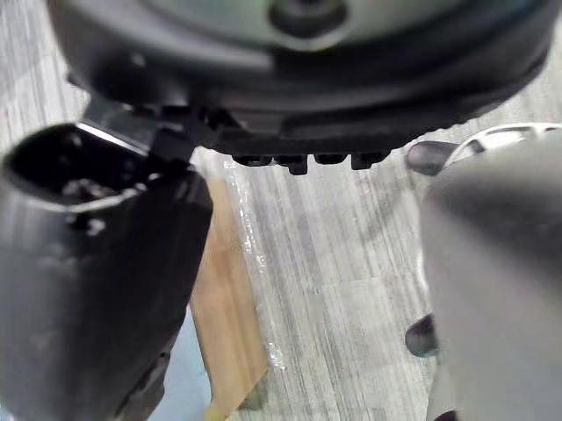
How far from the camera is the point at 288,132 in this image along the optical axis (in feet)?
0.193

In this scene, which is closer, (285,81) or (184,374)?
(285,81)

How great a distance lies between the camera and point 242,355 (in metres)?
0.682

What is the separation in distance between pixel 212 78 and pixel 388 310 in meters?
0.669

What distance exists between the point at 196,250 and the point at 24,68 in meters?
1.551

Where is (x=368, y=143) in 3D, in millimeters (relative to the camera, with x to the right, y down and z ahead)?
(22, -19, 70)

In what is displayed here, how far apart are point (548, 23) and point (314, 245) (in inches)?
24.79

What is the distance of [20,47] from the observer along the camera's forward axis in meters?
1.042

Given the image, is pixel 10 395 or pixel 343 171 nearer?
pixel 10 395

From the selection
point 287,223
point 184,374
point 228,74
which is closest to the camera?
point 228,74

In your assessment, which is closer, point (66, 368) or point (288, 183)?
point (66, 368)

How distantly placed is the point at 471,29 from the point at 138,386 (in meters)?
0.103

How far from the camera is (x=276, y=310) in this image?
28.87 inches

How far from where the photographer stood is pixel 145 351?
6.3cm

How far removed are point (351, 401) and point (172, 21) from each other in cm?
83.4

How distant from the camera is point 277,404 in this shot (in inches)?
30.33

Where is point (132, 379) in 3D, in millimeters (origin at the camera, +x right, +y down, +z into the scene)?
(-36, 39, 63)

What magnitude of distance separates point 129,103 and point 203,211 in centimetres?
2.8

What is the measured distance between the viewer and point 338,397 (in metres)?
0.692

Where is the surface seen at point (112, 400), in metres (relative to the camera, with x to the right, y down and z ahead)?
(-0.039, 0.041, 0.059)

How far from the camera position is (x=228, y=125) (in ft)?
0.185

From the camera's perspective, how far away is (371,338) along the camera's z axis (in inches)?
25.16

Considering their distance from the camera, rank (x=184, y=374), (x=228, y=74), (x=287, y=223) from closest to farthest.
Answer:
(x=228, y=74) → (x=184, y=374) → (x=287, y=223)
